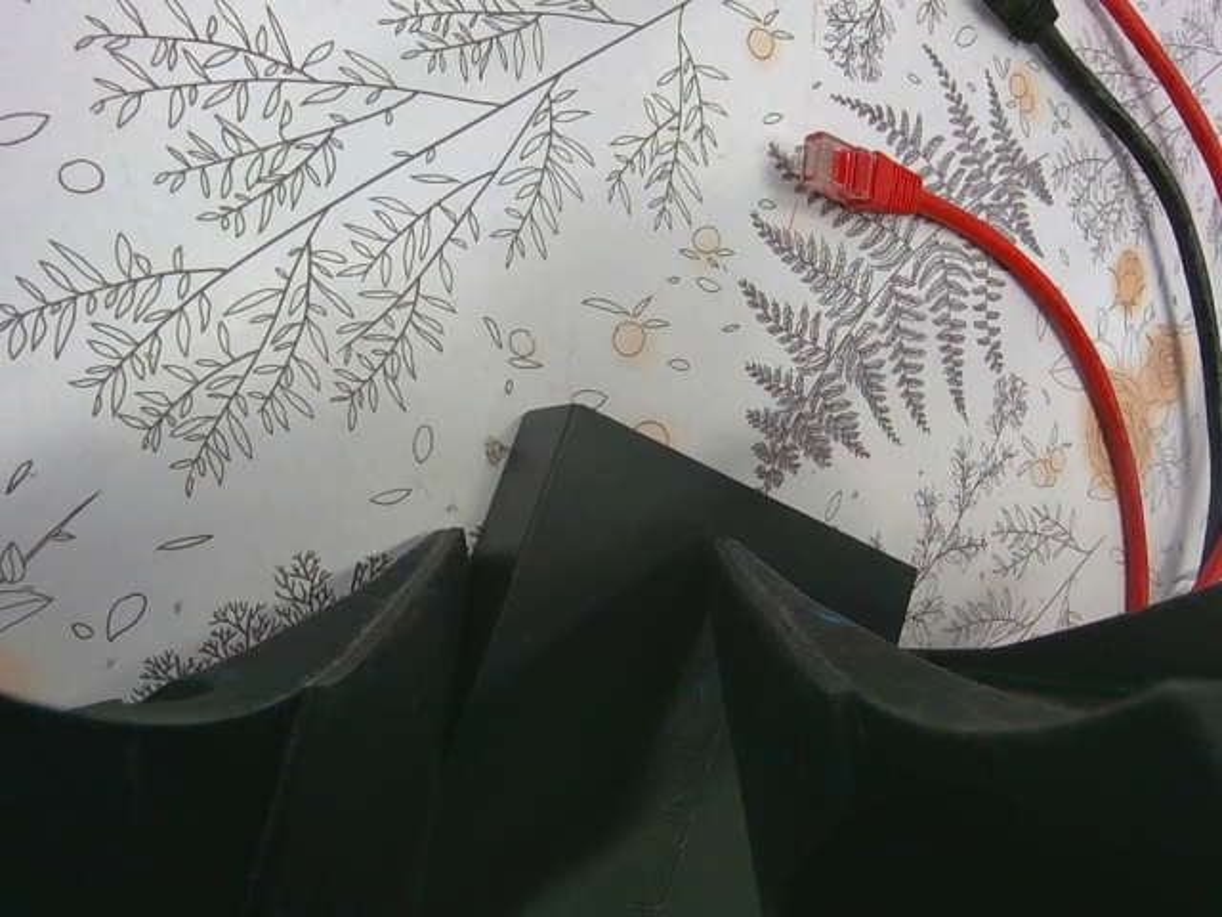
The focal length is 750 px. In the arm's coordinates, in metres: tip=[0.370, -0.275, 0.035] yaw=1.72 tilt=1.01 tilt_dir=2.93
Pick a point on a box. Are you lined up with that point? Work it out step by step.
Box: at (631, 516)
Where the gripper would land if it went straight down: (589, 555)
Offset right in the image ≈ 0.003 m
Offset up in the image ≈ 0.008 m
Image right, in the arm's axes = (cos(yaw), sin(yaw)) = (cos(1.72), sin(1.72)) = (-0.149, 0.989)
Image up, in the arm's axes = (-sin(yaw), cos(yaw)) = (-0.989, -0.149)
Move = offset right × image right + offset up × image up = 0.003 × (-0.149, 0.989) + 0.008 × (-0.989, -0.149) = (-0.008, 0.002) m
New position = tip + move = (0.370, -0.275) + (-0.008, 0.002) = (0.362, -0.273) m
Length of the move = √((-0.008)² + 0.002²) = 0.008 m
Lined up (within 0.02 m)? 0.008 < 0.02, so yes
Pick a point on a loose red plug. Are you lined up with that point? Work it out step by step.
Loose red plug: at (856, 174)
Where the gripper would land if it went straight down: (589, 555)
Offset right in the image ≈ 0.080 m
Offset up in the image ≈ 0.096 m
Image right, in the arm's axes = (cos(yaw), sin(yaw)) = (cos(1.72), sin(1.72)) = (-0.149, 0.989)
Image up, in the arm's axes = (-sin(yaw), cos(yaw)) = (-0.989, -0.149)
Move = offset right × image right + offset up × image up = 0.080 × (-0.149, 0.989) + 0.096 × (-0.989, -0.149) = (-0.107, 0.065) m
New position = tip + move = (0.370, -0.275) + (-0.107, 0.065) = (0.263, -0.210) m
Length of the move = √((-0.107)² + 0.065²) = 0.125 m
Lined up (within 0.02 m)? 0.125 ≥ 0.02, so no
